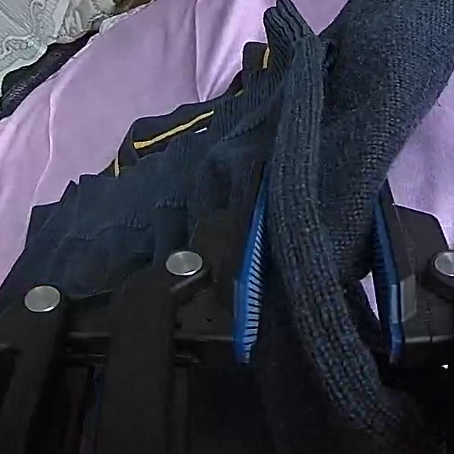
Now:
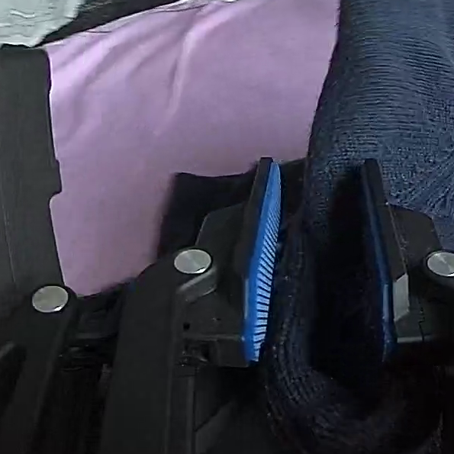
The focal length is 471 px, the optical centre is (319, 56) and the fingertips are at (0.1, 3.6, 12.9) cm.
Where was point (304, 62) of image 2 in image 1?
[116, 87]
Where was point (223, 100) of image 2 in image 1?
[78, 137]
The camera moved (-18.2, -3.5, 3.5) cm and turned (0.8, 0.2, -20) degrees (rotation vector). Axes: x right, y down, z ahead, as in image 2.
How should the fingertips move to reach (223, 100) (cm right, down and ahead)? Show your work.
In image 1: (78, 137)
Lens distortion: too large to triangulate
Depth by eye ≈ 38.3 cm
Right of the camera = (x - centre x) × depth / focal length = (223 - 319) × 38.3 / 471 = -7.8 cm
Down from the camera = (y - centre y) × depth / focal length = (100 - 56) × 38.3 / 471 = 3.6 cm
Offset = (right, down, depth) - fingertips = (-7.8, 3.6, 38.3) - (0.1, 3.6, 12.9) = (-7.9, 0.0, 25.4) cm
Is that point where the fingertips would close? no
